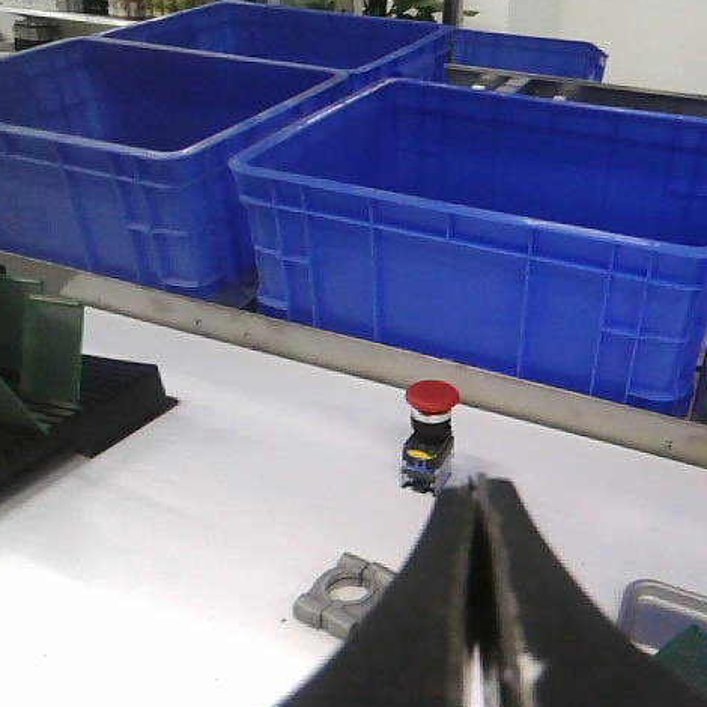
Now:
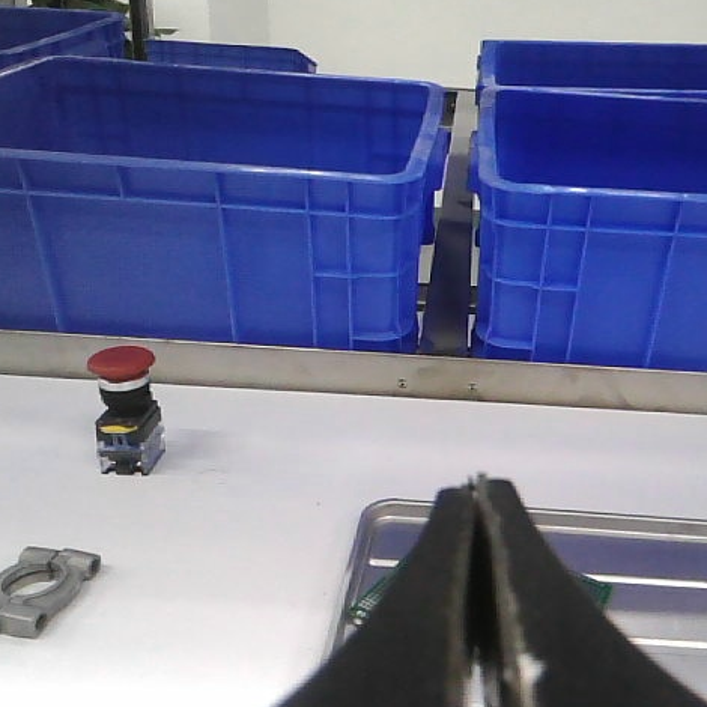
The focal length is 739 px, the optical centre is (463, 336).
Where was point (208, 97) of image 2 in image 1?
[519, 124]
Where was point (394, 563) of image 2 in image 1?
[655, 651]
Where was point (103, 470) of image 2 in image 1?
[402, 483]
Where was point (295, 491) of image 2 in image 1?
[562, 541]
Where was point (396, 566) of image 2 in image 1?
[655, 652]
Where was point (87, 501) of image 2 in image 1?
[389, 510]
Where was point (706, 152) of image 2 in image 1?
out of view
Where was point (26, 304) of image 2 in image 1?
[353, 313]
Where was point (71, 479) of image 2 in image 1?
[377, 484]
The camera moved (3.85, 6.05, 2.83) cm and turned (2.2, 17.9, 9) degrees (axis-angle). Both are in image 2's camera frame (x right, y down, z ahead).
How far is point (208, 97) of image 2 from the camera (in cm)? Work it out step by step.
Same point in image 1: (519, 124)
Lens distortion: small
Corrected for the turn = (519, 124) rotated by (-2.2, -17.9, -9) degrees = (253, 160)
Shift in y = 160 - 97 = 63 px
Pixels from centre = 160 - 336 = -176 px
Depth = (focal length · move down - pixels from centre · move ahead) / shift = (739 · 6.05 - (-176) · 2.83) / 63 = (4470.95 - (-498.08)) / 63 = 4969.03 / 63 = 78.9 cm
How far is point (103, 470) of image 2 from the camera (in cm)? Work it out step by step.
Same point in image 1: (402, 483)
Lens distortion: small
Corrected for the turn = (402, 483) rotated by (-2.2, -17.9, -9) degrees = (184, 553)
Shift in y = 553 - 470 = 83 px
Pixels from centre = 553 - 336 = 217 px
Depth = (focal length · move down - pixels from centre · move ahead) / shift = (739 · 6.05 - 217 · 2.83) / 83 = (4470.95 - 614.11) / 83 = 3856.84 / 83 = 46.5 cm
